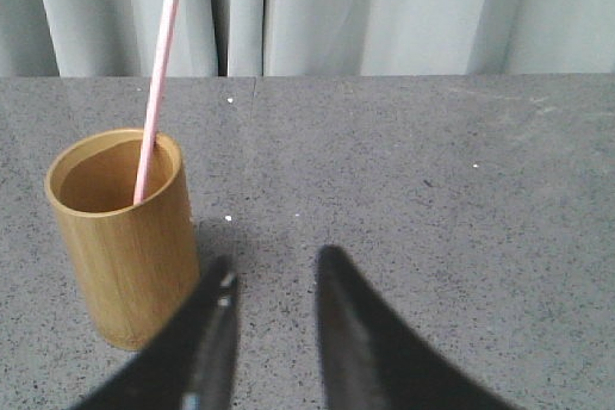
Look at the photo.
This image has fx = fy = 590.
Which half of the picture would contain the bamboo holder @ (131, 250), right or left, after a flip that keeps the top and bottom edges where they are?
Right

Moving sideways at a steady speed, the bamboo holder @ (131, 250) would exit the picture slowest by heading which way, right or left?
Right

